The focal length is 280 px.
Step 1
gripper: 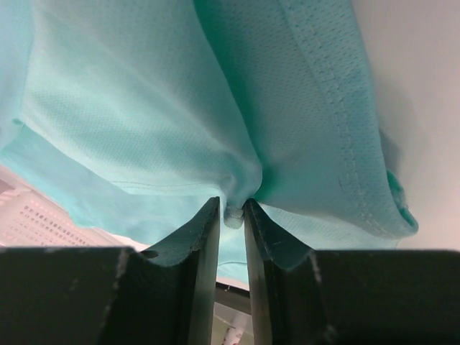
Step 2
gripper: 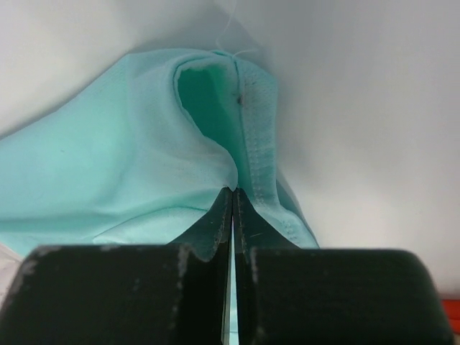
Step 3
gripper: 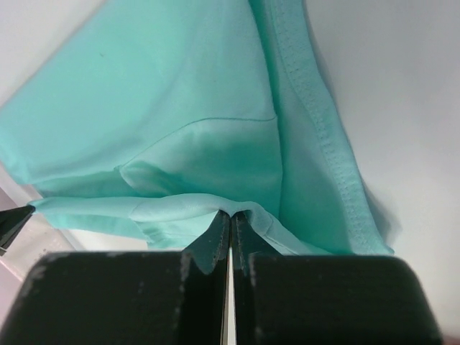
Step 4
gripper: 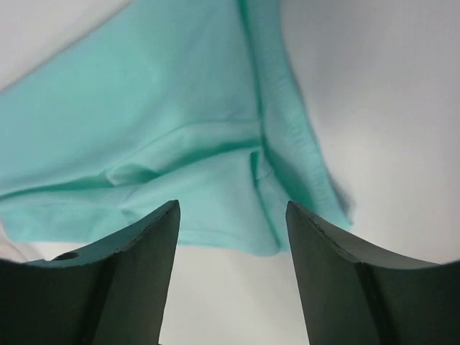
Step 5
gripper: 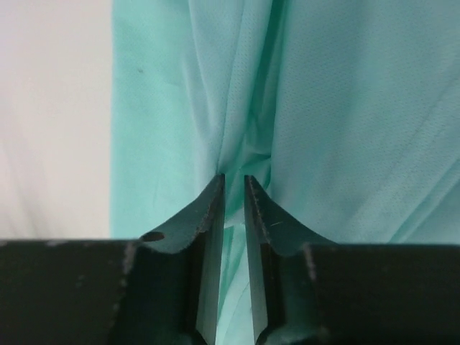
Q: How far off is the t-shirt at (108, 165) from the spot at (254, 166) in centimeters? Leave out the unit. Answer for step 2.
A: 12.1
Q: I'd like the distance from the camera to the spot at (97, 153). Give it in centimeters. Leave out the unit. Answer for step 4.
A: 28.0
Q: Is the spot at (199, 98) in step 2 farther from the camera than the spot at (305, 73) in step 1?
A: Yes
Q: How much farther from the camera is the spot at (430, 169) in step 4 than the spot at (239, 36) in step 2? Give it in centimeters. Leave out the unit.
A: 6.5
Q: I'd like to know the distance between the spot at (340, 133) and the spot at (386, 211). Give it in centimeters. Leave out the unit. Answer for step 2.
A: 5.7
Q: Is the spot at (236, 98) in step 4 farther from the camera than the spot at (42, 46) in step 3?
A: No
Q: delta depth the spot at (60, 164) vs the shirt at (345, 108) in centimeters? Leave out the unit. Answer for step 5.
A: 9.7
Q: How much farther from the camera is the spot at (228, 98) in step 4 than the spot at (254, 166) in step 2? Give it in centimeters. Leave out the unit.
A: 4.6
